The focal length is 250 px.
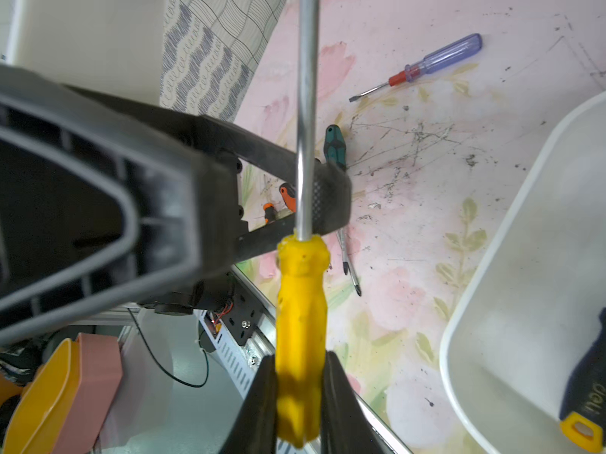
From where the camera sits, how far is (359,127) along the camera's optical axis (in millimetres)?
381

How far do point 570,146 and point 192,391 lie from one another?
58.2 centimetres

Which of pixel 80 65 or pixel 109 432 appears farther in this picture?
pixel 109 432

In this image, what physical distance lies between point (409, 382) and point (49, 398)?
853 millimetres

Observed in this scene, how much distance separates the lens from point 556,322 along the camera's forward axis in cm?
20.8

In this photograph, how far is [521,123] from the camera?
0.258 metres

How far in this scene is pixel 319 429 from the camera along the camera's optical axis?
7.0 cm

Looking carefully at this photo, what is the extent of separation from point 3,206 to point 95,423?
2.693 feet

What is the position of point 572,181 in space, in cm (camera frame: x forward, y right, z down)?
(22.1, 22.7, -3.6)

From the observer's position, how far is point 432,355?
255 millimetres

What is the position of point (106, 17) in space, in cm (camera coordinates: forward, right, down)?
(8.9, -7.2, -7.1)

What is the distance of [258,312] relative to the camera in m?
0.399

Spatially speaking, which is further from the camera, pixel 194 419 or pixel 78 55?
pixel 194 419

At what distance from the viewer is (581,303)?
0.664 ft

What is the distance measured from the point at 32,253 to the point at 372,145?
0.358 m

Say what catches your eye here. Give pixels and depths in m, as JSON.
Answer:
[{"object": "yellow-handled screwdriver", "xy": [300, 299], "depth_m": 0.074}, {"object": "purple-handled screwdriver", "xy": [436, 59], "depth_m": 0.314}]

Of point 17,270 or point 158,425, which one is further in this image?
point 158,425

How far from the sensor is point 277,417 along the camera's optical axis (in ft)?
0.227
